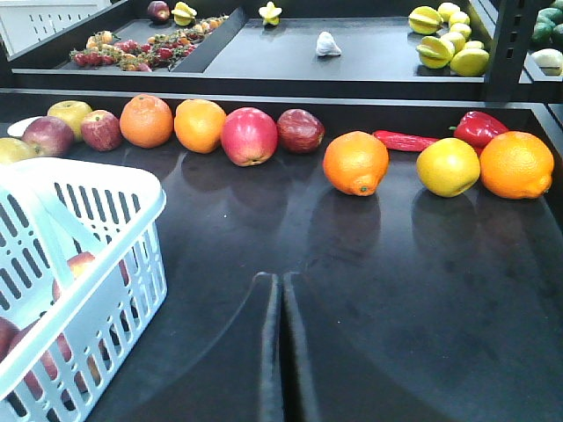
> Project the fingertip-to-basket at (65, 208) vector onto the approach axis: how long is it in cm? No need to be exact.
roughly 36 centimeters
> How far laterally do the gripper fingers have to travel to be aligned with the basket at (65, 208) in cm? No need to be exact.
left by 24 centimeters
